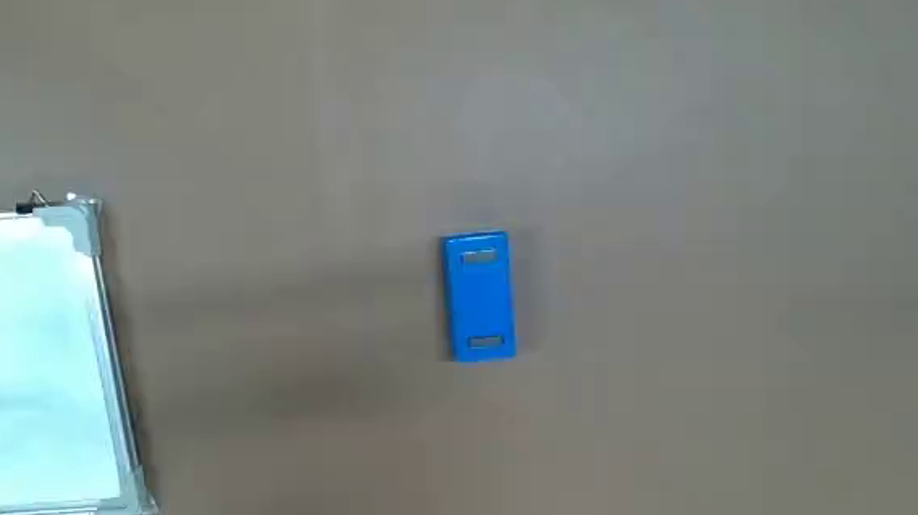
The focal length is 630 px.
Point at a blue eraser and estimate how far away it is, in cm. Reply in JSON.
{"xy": [477, 273], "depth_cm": 51.7}
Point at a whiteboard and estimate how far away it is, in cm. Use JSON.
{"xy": [7, 427], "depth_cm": 59.0}
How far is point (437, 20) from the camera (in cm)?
50.9
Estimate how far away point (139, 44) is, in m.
0.522
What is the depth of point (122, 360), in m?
0.577
